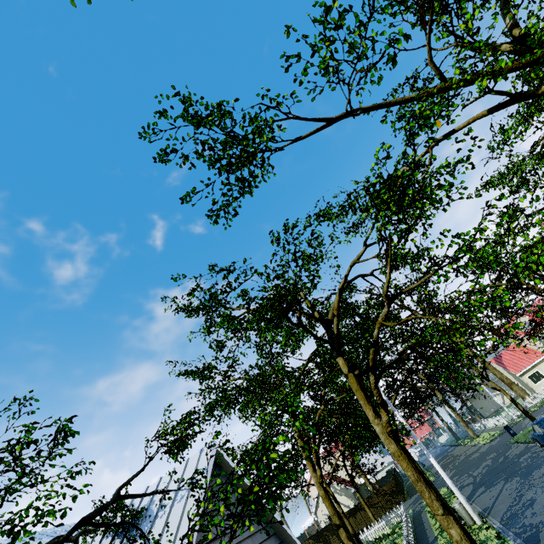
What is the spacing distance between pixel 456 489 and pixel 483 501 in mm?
4050

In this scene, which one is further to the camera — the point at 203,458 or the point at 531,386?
the point at 531,386

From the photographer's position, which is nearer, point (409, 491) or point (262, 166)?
point (262, 166)

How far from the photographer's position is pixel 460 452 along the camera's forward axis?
3897cm

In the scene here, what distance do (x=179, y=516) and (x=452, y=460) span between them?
46.0m

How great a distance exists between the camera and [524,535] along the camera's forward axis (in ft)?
35.2

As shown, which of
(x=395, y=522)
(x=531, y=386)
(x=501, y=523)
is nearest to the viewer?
(x=501, y=523)

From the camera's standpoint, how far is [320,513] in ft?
123

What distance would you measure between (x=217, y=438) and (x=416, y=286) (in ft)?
22.2

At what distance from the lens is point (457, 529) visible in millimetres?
7699

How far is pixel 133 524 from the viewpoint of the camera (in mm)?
4262

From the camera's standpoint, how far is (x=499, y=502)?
49.2 feet

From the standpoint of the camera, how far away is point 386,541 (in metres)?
20.0

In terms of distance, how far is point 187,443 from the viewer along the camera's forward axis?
603 centimetres

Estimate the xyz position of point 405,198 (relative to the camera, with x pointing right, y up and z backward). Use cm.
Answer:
(344, 189, -699)

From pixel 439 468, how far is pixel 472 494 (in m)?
7.45

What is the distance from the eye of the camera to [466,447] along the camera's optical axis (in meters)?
39.8

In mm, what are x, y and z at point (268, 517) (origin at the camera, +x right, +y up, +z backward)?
(-113, -7234, -8023)

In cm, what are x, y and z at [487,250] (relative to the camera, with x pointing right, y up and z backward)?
(1001, 101, -1263)

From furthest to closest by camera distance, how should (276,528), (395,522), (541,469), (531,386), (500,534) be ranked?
1. (531,386)
2. (395,522)
3. (541,469)
4. (500,534)
5. (276,528)

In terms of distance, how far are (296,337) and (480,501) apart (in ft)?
60.7

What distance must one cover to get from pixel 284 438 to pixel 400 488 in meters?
45.2

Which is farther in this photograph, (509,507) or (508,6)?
(509,507)
